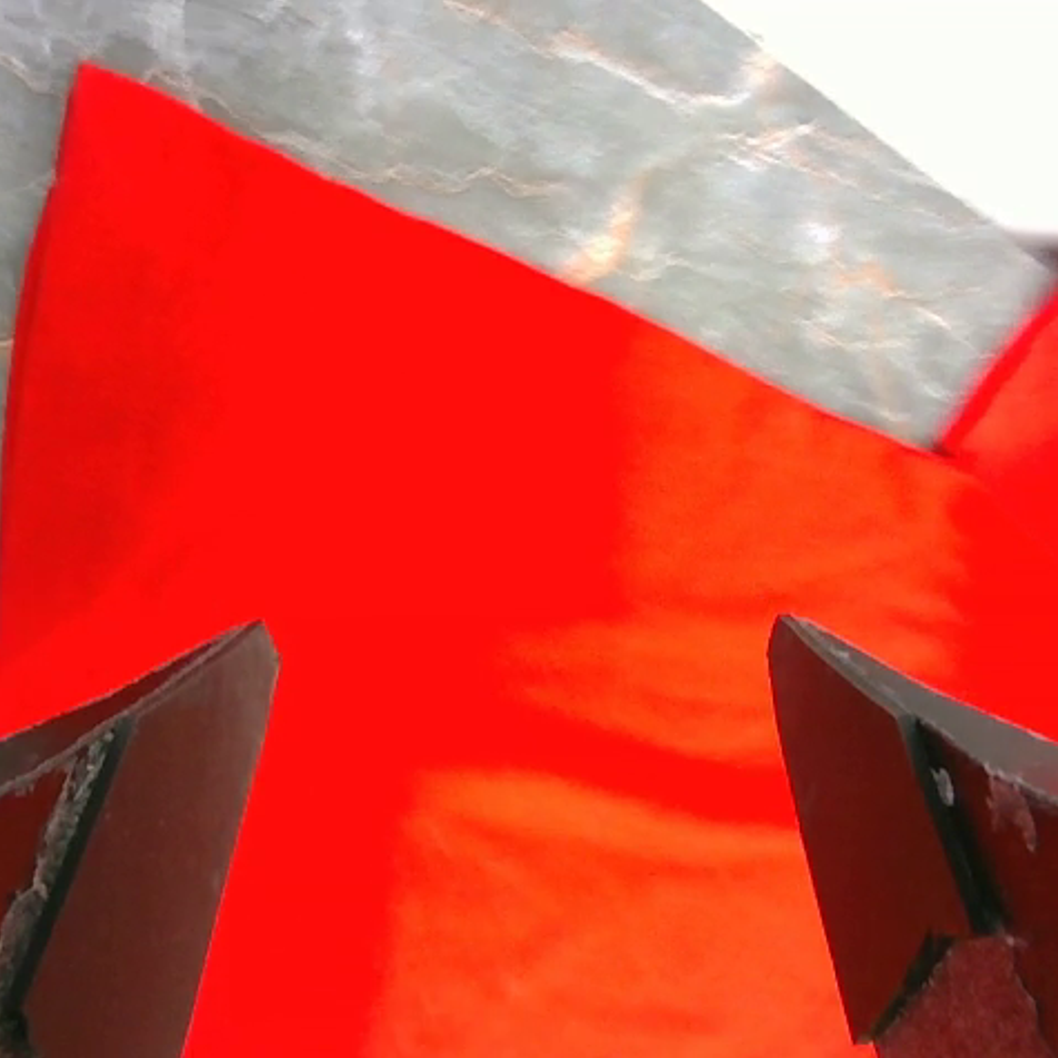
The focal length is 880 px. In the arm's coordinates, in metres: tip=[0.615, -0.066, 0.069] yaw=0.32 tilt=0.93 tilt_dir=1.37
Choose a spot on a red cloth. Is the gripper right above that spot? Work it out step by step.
Red cloth: pixel (517, 526)
Spot straight below the gripper: (393, 597)
Gap right in the image ≈ 0.031 m
Gap up in the image ≈ 0.014 m
Image right, in the arm's axes = (cos(yaw), sin(yaw)) = (cos(0.32), sin(0.32)) = (0.949, 0.315)
Image up, in the arm's axes = (-sin(yaw), cos(yaw)) = (-0.315, 0.949)
Move = gap right × image right + gap up × image up = 0.031 × (0.949, 0.315) + 0.014 × (-0.315, 0.949) = (0.025, 0.023) m
Goal = tip + move = (0.615, -0.066) + (0.025, 0.023) = (0.640, -0.043) m
Length of the move = √(0.025² + 0.023²) = 0.034 m
Lined up (within 0.02 m)? 0.034 ≥ 0.02, so no
